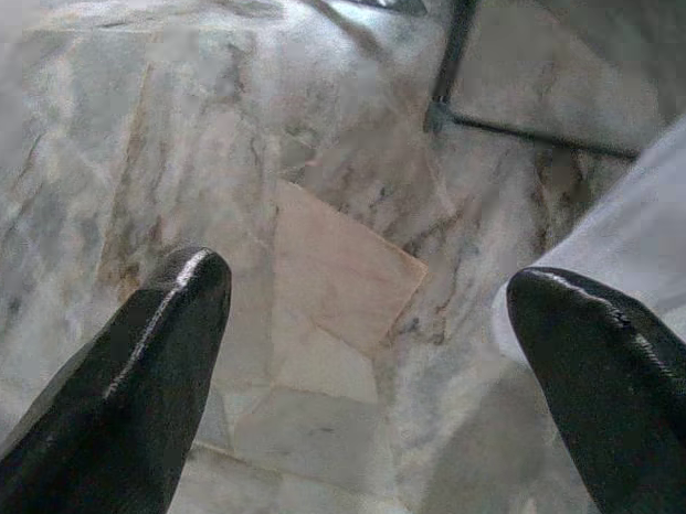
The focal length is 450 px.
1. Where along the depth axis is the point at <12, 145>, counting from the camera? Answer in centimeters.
90.5 centimetres
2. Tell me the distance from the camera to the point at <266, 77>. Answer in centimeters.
102.7 centimetres
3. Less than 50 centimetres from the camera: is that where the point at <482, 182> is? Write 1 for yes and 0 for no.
0
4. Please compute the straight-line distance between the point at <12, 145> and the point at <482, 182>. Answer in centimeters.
95.0 centimetres
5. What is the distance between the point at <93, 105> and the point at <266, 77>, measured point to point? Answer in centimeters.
37.4 centimetres
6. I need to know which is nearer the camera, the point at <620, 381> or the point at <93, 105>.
the point at <620, 381>
